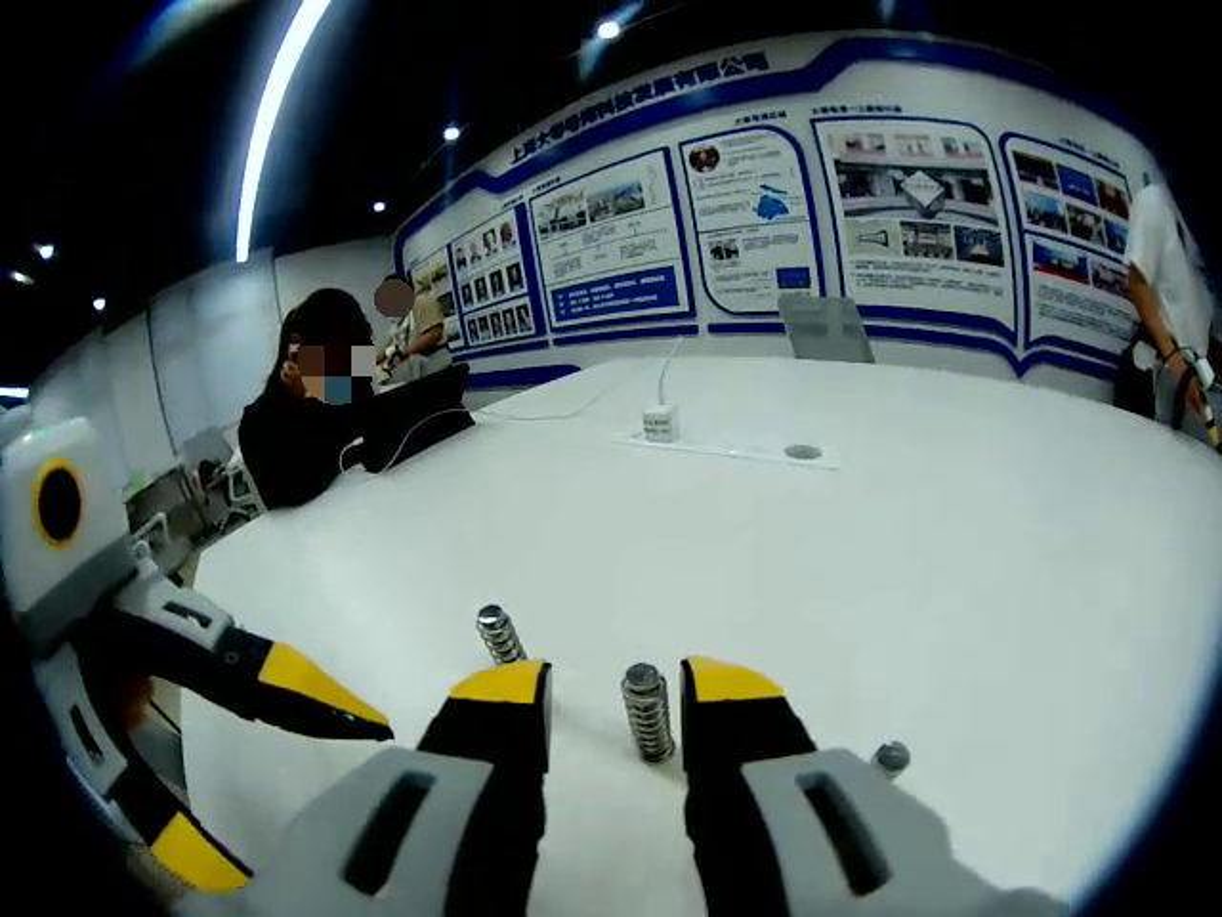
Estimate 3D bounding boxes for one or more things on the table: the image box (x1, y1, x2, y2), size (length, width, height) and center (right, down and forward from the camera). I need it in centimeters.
metal spring bolt: [621, 663, 674, 762]; [1.3, 1.1, 5.8]; [1.5, 9.8, 12.6] cm

